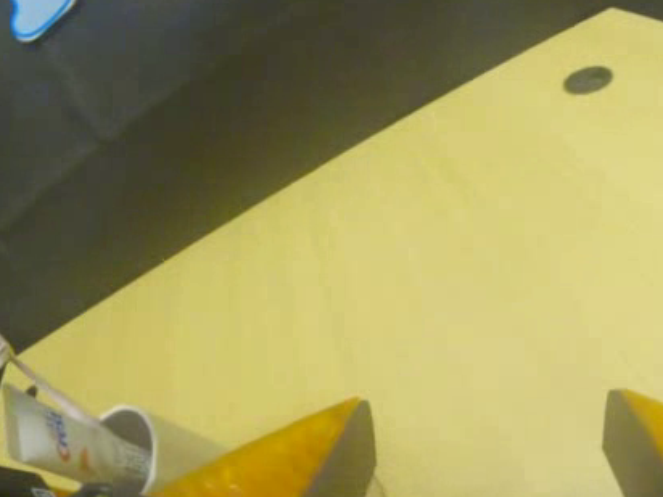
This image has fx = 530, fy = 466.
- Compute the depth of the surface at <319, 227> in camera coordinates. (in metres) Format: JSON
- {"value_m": 0.513}
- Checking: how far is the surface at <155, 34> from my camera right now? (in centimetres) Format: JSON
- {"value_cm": 52.1}
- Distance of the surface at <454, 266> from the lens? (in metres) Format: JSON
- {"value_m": 0.375}
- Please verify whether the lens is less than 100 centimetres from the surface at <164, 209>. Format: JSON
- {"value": true}
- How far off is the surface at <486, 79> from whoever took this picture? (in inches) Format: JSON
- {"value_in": 21.6}
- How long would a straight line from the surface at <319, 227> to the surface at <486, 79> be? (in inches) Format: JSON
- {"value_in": 10.8}
